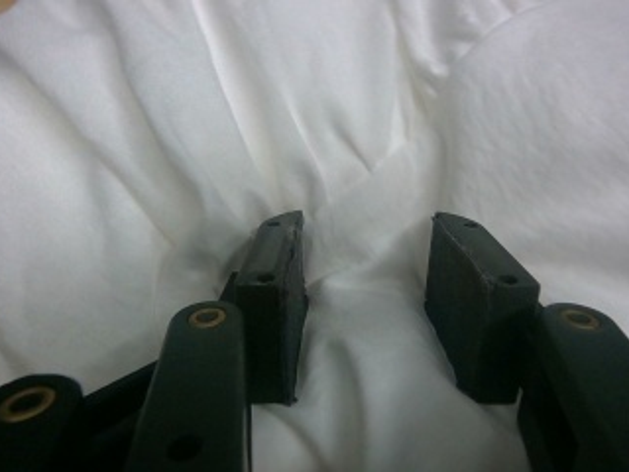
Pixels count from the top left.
The depth at pixel (189,252) is 0.105 m.
The depth at the pillow near (107,197) is 0.111 m.
The depth at pixel (175,120) is 0.121 m.
The depth at pixel (439,113) is 0.152 m.
The depth at pixel (116,258) is 0.102 m.
The depth at pixel (219,24) is 0.130 m.
In camera coordinates, pixel (124,181) has a depth of 0.113 m.
Pixel (415,327) sits 0.101 m from the camera.
